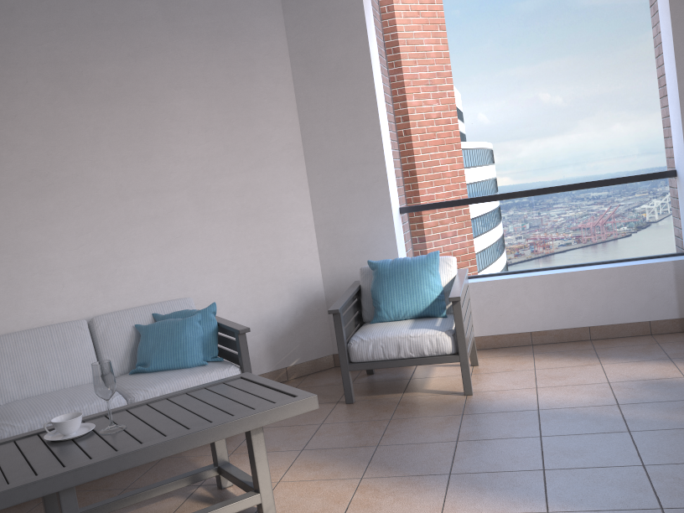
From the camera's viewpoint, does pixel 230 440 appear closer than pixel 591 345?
Yes

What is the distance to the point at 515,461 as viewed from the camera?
3.32 m

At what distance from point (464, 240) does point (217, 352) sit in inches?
84.1

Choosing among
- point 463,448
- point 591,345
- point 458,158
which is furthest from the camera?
point 458,158

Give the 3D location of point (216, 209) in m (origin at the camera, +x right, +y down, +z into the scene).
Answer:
(-0.85, -0.32, 5.06)

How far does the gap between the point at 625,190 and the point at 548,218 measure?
1.83ft

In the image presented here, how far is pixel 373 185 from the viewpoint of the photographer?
532 centimetres

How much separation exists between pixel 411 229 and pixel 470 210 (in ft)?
1.51

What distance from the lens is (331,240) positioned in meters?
5.44

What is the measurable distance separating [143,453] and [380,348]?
6.57ft

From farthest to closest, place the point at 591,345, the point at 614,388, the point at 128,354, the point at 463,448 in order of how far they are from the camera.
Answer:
the point at 591,345, the point at 128,354, the point at 614,388, the point at 463,448

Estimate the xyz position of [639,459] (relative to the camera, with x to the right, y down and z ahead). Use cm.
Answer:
(125, 86, 315)

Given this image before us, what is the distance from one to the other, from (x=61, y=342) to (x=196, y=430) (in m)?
1.82

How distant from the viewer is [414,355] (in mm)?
4440

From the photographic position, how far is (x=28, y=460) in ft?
9.17

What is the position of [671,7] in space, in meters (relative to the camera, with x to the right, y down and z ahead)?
(2.10, -1.58, 4.75)

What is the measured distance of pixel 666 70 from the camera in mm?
5066

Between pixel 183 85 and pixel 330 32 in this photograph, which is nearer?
pixel 183 85

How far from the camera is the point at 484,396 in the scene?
4313 mm

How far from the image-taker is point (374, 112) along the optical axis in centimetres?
526

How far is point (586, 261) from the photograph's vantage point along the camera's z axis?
5390 millimetres

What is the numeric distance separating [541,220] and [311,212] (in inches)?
66.2

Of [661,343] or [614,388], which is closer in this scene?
[614,388]
